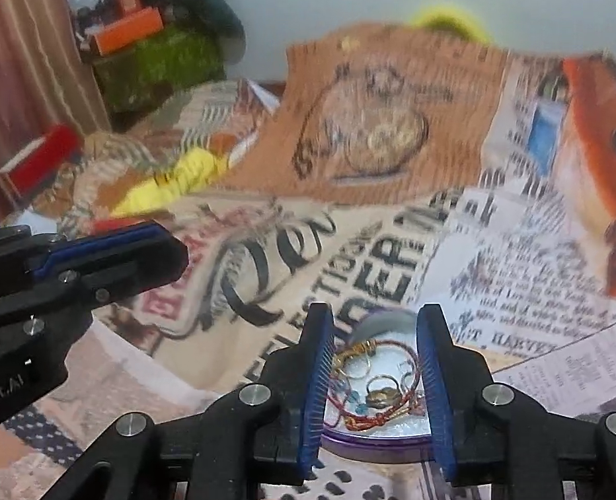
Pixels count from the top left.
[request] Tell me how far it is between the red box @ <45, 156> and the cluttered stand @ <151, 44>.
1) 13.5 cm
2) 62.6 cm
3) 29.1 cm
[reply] 2) 62.6 cm
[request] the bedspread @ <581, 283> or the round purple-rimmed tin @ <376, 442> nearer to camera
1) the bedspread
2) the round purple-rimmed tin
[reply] 2) the round purple-rimmed tin
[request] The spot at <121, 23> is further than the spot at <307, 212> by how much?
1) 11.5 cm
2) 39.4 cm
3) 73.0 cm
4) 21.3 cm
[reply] 3) 73.0 cm
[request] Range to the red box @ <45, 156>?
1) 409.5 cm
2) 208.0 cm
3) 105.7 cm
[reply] 3) 105.7 cm
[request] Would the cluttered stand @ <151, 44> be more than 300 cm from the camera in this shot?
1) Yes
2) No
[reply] 2) No
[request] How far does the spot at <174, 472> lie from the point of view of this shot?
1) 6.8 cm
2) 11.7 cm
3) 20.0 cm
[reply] 1) 6.8 cm
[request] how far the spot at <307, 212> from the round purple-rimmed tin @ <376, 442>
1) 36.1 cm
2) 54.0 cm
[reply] 1) 36.1 cm
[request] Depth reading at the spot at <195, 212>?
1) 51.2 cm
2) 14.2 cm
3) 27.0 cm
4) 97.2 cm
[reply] 1) 51.2 cm
